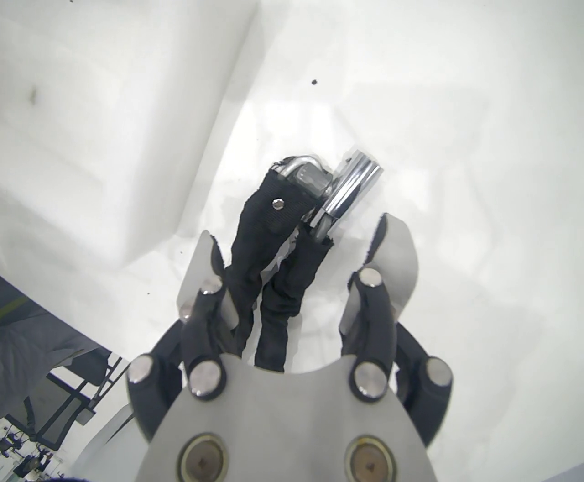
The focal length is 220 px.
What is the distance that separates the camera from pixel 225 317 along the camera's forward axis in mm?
85

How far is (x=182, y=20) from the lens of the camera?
7.3 cm

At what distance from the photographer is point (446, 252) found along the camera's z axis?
0.433ft

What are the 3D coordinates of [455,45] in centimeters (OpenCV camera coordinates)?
(7.6, -8.6, 9.3)

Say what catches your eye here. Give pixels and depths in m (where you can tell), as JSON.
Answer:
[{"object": "lock", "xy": [353, 189], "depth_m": 0.111}, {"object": "black sleeved chain", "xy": [273, 283]}]

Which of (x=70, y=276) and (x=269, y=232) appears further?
(x=70, y=276)

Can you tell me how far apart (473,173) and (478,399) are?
0.195 meters

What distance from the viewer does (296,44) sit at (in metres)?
0.105

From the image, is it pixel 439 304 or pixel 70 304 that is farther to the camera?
pixel 70 304

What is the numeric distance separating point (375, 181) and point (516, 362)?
0.603 ft

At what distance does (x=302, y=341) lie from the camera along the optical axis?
18.3 centimetres

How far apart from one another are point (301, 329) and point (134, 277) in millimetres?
157

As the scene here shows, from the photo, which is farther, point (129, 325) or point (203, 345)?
point (129, 325)

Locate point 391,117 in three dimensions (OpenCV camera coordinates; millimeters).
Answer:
(52, -59, 110)

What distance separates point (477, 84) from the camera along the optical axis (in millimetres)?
98

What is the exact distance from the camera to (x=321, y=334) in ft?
0.580

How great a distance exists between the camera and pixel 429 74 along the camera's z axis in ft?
0.329

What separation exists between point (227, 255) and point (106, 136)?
0.351 ft
